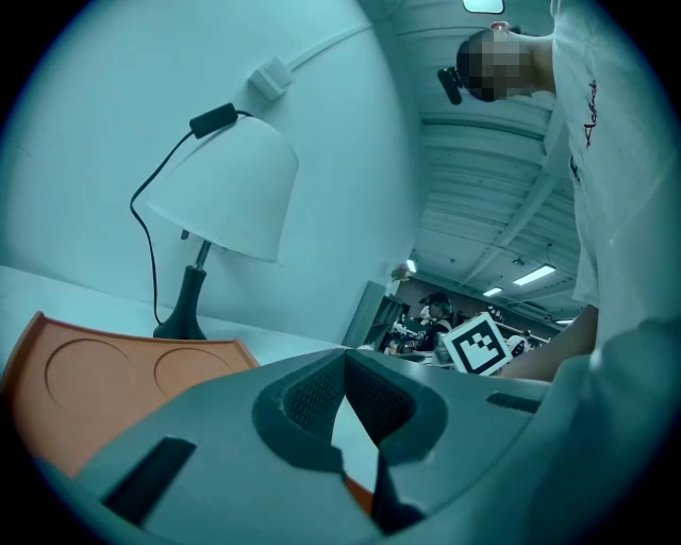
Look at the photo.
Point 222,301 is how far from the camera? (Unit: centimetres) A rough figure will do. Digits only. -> 36
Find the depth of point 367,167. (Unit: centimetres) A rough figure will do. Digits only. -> 68
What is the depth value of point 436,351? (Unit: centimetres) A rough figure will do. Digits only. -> 21
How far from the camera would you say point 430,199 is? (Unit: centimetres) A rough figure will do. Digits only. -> 214
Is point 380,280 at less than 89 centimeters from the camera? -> no
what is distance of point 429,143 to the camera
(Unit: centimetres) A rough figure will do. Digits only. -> 114
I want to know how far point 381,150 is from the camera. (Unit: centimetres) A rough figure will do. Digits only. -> 72
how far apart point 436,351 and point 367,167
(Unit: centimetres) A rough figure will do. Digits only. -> 77
